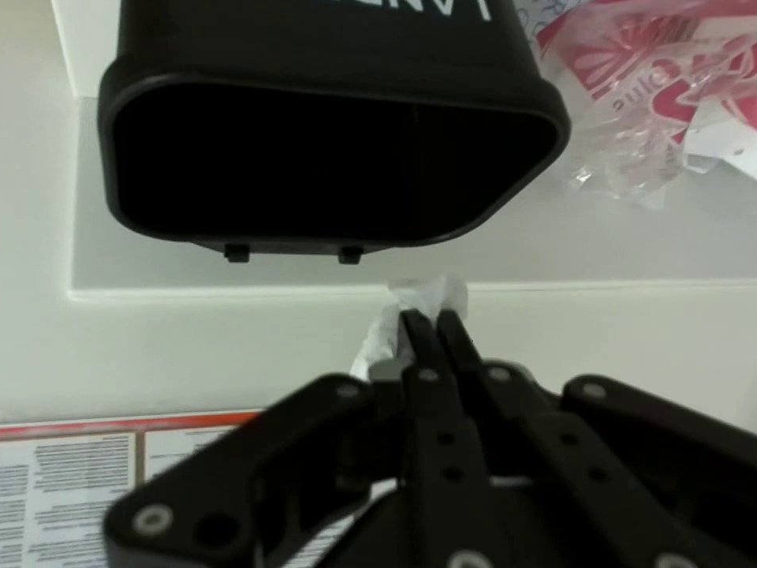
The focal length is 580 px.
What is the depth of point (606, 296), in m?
0.47
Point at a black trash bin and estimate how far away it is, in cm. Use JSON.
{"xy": [318, 47], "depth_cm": 20.4}
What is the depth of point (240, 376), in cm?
38.7
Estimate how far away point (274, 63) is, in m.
0.19
